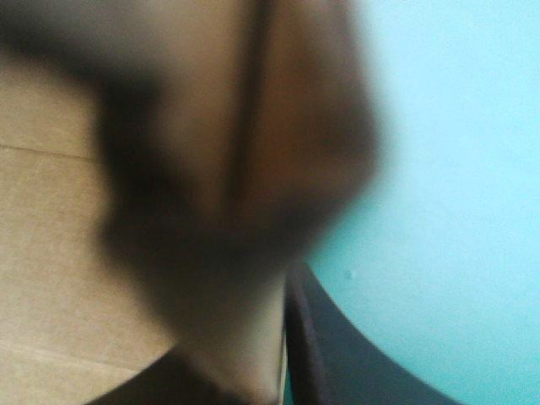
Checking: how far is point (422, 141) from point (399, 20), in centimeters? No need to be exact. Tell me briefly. As the crow flies, point (422, 141) to point (399, 20) is 6 cm.
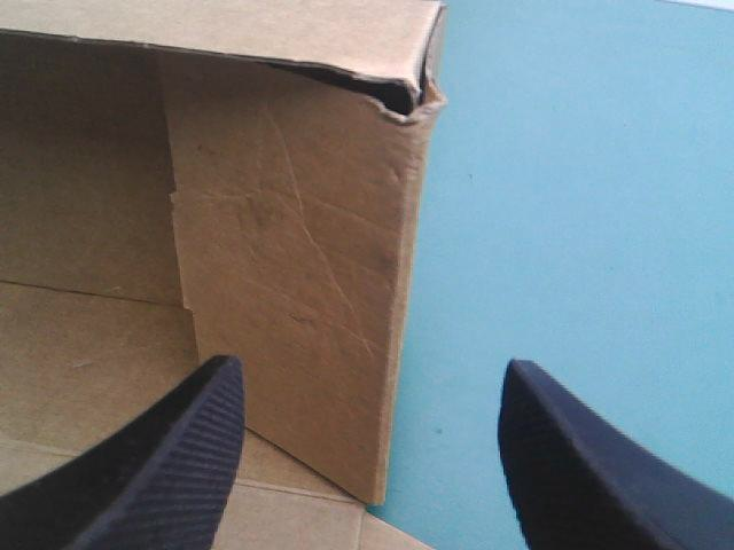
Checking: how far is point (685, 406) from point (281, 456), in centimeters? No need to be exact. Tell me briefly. As the crow flies, point (685, 406) to point (281, 456) is 21 cm.
